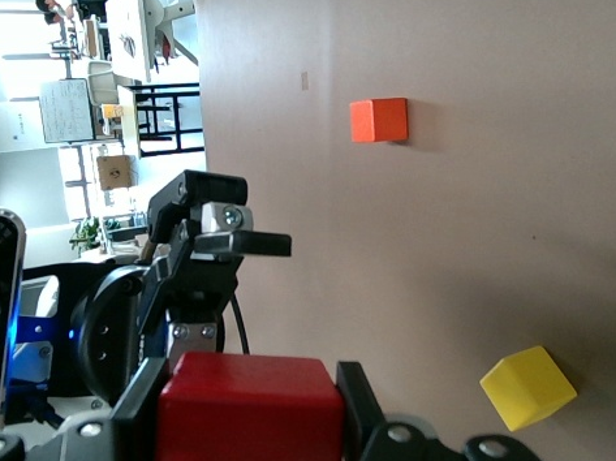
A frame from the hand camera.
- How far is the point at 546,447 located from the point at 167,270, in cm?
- 41.6 centimeters.
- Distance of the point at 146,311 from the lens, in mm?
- 254 millimeters.
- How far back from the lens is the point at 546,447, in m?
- 0.483 meters.
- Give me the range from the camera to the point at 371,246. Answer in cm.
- 70.2 centimeters.
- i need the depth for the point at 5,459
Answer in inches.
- 4.1 inches.
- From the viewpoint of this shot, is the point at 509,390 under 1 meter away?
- Yes.
